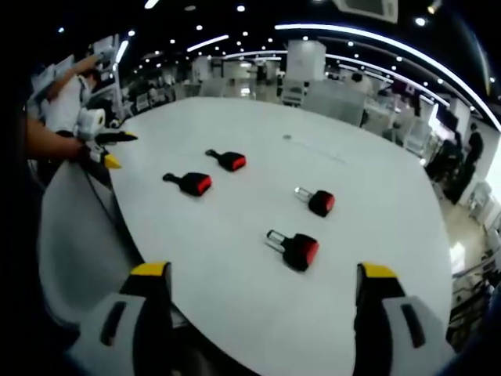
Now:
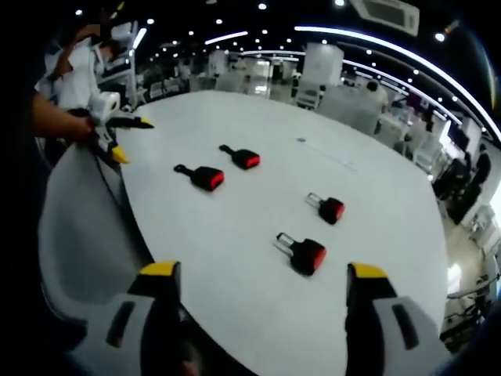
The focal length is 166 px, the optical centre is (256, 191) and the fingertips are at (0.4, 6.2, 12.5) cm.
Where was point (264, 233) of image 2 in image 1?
[254, 232]
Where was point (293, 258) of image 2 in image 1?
[285, 254]
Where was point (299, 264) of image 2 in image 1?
[291, 260]
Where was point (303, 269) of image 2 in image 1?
[296, 264]
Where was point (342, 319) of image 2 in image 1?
[351, 318]
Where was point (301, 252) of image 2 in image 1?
[292, 248]
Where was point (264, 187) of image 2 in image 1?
[251, 187]
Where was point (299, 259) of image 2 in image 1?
[291, 255]
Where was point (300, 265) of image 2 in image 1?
[292, 261]
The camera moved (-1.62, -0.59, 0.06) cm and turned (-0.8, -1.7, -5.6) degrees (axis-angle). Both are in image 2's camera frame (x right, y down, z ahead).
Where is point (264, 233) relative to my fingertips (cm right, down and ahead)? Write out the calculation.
Same point in image 1: (254, 232)
Lens distortion: small
Corrected for the turn = (254, 232) rotated by (0.8, 1.7, 5.6) degrees = (255, 229)
Shift in x = 255 − 264 = -9 px, too small to triangulate
Depth by eye ≈ 28.6 cm
Right of the camera ≈ 1.4 cm
Down from the camera ≈ 7.4 cm
Offset = (right, down, depth) − fingertips = (1.4, 7.4, 28.6) − (0.4, 6.2, 12.5) = (1.0, 1.2, 16.1) cm
Between the fingers? no
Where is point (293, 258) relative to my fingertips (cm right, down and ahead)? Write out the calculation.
Same point in image 1: (285, 254)
Lens distortion: too large to triangulate
Depth by eye ≈ 23.8 cm
Right of the camera ≈ 5.7 cm
Down from the camera ≈ 10.4 cm
Offset = (right, down, depth) − fingertips = (5.7, 10.4, 23.8) − (0.4, 6.2, 12.5) = (5.3, 4.2, 11.3) cm
Between the fingers? no
